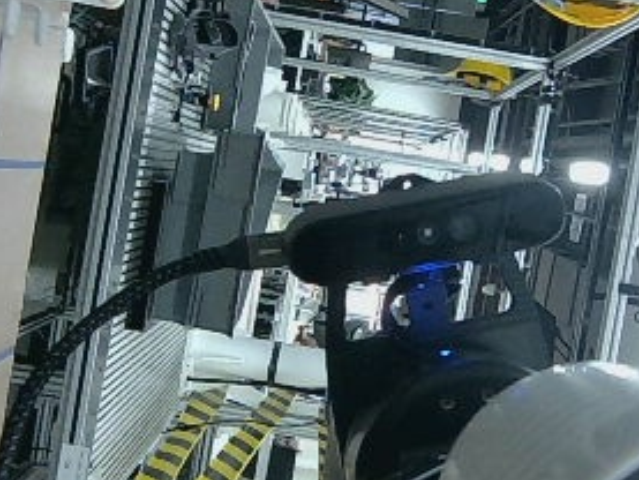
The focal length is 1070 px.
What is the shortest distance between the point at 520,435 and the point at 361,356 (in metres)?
0.172

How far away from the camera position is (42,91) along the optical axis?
4.251ft

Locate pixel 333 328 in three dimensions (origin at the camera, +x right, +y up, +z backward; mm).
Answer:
(4, -27, -331)

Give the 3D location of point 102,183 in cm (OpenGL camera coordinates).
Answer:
(-38.4, 10.1, -191.6)

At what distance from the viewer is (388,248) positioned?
31.9 centimetres

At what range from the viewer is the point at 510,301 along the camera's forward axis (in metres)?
0.339

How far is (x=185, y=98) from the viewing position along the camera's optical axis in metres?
2.179

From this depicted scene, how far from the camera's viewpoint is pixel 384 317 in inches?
13.01

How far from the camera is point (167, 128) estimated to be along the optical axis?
2.084m

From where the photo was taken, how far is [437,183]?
32.9 centimetres

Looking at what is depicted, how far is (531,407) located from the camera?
167mm

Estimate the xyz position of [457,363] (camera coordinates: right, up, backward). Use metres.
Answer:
(0.039, -0.034, -0.299)

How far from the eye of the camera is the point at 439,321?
323 mm
